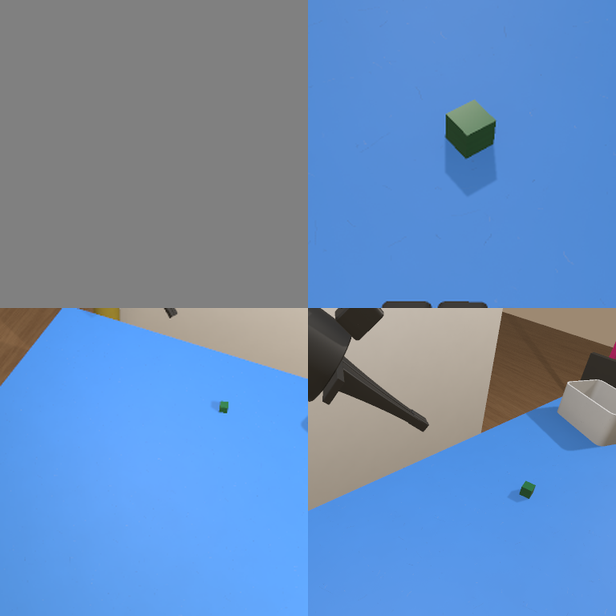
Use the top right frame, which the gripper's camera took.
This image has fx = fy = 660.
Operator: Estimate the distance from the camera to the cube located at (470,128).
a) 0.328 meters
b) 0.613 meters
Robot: a)
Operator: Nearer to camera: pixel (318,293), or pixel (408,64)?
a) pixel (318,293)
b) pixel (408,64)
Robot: a)
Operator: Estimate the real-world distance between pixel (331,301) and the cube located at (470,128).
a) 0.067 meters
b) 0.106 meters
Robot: b)
